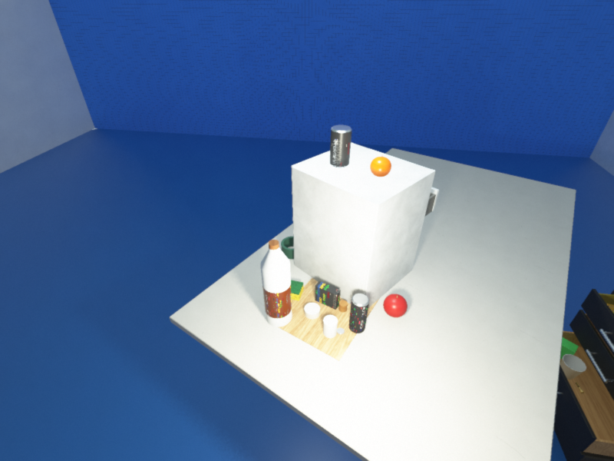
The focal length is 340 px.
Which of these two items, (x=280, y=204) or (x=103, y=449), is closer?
(x=103, y=449)

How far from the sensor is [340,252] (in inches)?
43.49

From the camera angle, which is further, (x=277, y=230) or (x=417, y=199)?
(x=277, y=230)

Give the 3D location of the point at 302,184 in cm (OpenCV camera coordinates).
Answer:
(-1.4, -15.2, 110.3)

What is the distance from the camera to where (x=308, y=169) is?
1092 mm

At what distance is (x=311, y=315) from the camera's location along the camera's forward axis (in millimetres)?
1117

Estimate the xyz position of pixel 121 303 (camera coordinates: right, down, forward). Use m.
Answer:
(-1.095, 0.428, 1.989)

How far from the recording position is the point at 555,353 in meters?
1.02

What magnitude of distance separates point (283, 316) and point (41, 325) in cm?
161.1

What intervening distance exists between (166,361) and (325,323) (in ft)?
3.43

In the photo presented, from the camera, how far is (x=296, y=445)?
1.36 meters

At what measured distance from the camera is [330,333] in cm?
105.4

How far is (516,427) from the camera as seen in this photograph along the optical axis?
84.7 centimetres

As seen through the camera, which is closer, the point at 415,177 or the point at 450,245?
the point at 415,177

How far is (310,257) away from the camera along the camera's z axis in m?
1.24

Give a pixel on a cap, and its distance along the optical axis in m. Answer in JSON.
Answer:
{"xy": [311, 310], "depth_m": 1.127}

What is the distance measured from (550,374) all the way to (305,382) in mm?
704

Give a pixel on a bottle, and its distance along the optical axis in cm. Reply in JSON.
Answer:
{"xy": [276, 286], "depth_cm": 99.7}

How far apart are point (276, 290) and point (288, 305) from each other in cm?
9.4

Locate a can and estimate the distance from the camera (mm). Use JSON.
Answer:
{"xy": [358, 313], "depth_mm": 1020}
